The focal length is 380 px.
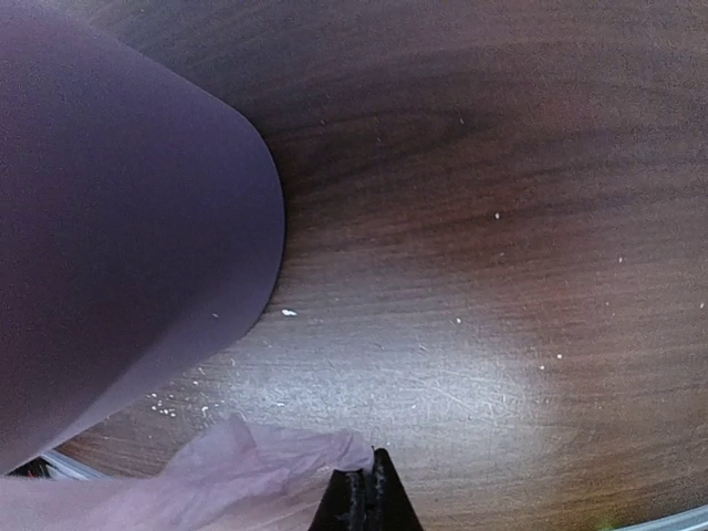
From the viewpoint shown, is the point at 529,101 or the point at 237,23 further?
the point at 237,23

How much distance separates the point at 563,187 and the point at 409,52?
116 millimetres

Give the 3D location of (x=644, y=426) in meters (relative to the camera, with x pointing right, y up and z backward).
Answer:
(0.175, -0.100, -0.169)

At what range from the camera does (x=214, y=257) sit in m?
0.155

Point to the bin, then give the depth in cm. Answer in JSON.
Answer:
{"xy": [111, 243], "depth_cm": 9.7}

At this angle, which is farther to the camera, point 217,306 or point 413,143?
point 413,143

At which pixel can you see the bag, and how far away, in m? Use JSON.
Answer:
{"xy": [243, 476], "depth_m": 0.240}

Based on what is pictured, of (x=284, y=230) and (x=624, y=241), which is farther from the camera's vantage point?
(x=284, y=230)

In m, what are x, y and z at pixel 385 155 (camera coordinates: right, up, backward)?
(0.014, 0.060, -0.203)

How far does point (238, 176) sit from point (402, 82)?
4.17 inches

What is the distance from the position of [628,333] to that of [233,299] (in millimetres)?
216

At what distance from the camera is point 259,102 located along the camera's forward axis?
22.2cm

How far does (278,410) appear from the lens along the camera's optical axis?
0.234 metres

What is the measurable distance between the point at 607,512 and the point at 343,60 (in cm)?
34.3

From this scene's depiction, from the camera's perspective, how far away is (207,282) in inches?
6.05

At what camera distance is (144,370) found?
5.18 inches

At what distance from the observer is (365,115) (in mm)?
204

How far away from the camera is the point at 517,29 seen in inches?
6.89

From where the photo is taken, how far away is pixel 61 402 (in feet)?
0.294
